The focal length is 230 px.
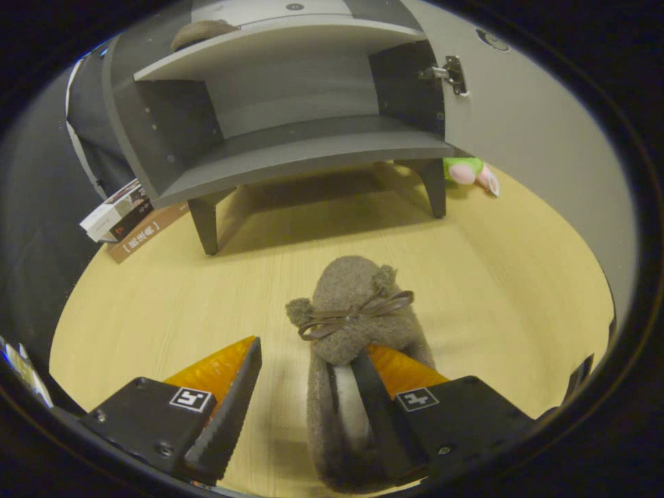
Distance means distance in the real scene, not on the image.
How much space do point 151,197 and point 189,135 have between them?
6.07 inches

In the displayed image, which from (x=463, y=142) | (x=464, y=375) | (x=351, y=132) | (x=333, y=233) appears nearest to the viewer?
(x=464, y=375)

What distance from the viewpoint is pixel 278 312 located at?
0.720ft

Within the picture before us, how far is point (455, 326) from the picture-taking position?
0.575 feet

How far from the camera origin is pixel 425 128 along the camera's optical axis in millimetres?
274

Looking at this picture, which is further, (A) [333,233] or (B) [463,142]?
(A) [333,233]

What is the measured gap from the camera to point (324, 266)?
27.2cm

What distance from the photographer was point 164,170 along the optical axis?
208 millimetres

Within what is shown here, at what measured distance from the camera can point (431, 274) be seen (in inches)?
9.32

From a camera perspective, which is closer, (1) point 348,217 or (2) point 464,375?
(2) point 464,375

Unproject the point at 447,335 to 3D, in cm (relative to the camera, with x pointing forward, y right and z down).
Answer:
(16.9, 10.6, 8.5)

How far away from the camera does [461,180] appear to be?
1.058 ft

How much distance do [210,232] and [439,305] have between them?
30.8cm

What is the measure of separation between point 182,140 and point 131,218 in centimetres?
25.0

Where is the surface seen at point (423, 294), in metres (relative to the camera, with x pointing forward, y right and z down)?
(0.215, 0.095, 0.051)

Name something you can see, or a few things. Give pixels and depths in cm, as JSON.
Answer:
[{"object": "wooden floor", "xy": [476, 277], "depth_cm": 22.1}, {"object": "open shoe cabinet", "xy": [282, 149], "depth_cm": 24.4}]

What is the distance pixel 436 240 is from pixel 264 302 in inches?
9.29

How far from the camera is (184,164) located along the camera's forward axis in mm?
252
